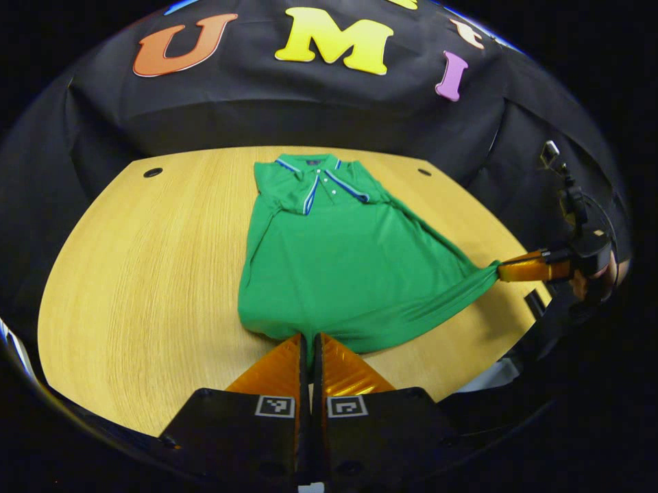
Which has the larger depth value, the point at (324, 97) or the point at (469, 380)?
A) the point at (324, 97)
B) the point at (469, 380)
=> A) the point at (324, 97)
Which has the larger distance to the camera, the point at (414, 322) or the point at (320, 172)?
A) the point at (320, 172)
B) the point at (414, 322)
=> A) the point at (320, 172)
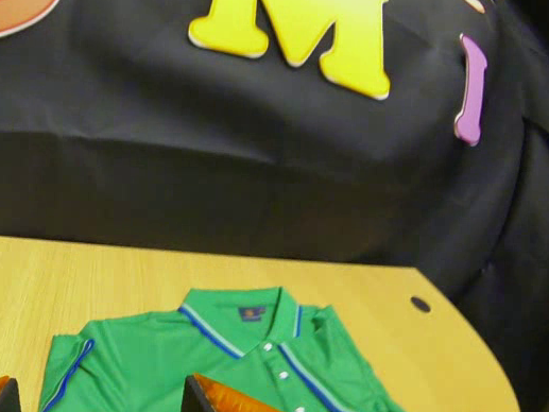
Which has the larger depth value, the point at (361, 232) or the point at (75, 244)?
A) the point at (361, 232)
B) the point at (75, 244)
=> A) the point at (361, 232)
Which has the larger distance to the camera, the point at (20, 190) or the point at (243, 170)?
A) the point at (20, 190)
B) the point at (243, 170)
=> B) the point at (243, 170)
